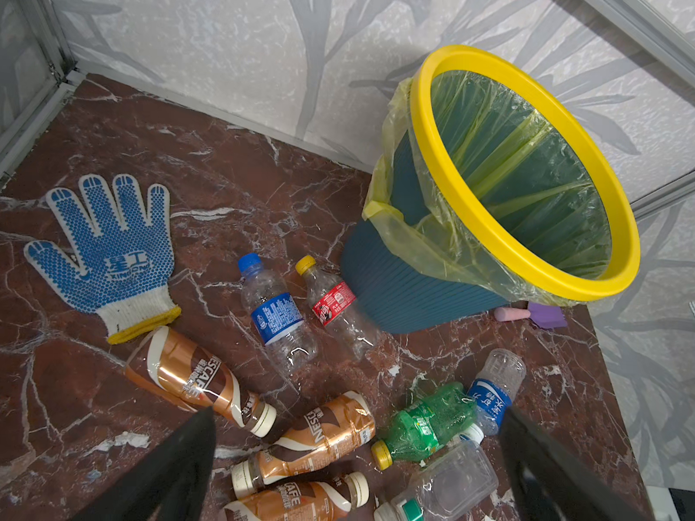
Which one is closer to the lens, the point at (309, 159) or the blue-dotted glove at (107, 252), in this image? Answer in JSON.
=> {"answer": "blue-dotted glove at (107, 252)"}
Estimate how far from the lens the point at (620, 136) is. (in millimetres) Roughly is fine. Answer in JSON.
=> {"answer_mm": 556}
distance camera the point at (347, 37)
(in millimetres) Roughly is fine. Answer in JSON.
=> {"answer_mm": 450}
